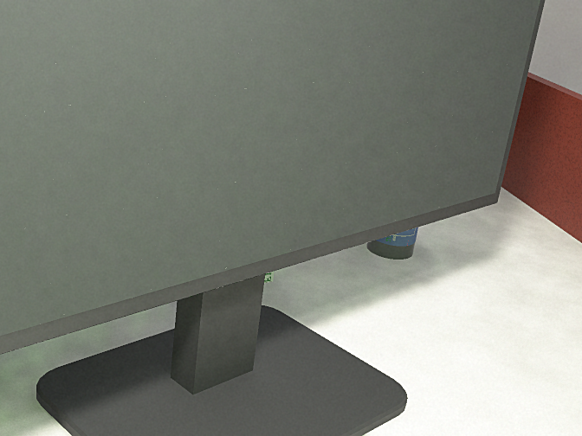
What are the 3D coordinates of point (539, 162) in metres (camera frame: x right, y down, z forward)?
(0.308, -0.069, 1.029)

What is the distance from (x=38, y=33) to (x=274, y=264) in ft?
0.78

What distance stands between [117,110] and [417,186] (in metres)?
0.29

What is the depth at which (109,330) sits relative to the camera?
635mm

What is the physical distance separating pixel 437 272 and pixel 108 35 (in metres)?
0.50

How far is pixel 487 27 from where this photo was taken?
2.081 feet

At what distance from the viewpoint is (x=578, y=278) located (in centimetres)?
85.1

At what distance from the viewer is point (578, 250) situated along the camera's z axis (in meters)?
0.93

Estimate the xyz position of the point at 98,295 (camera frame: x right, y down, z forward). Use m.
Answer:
(-0.106, 0.043, 0.451)

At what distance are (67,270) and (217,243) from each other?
0.342ft

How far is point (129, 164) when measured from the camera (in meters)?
0.43

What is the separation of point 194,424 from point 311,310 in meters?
0.21

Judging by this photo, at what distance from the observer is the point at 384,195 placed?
615mm

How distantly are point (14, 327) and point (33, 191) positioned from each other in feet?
0.24

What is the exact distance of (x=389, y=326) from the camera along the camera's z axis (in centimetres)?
70.2

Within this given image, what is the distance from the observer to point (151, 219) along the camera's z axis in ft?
1.51

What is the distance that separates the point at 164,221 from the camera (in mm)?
467

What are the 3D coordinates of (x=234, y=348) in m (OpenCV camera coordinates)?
(-0.039, 0.090, 0.568)
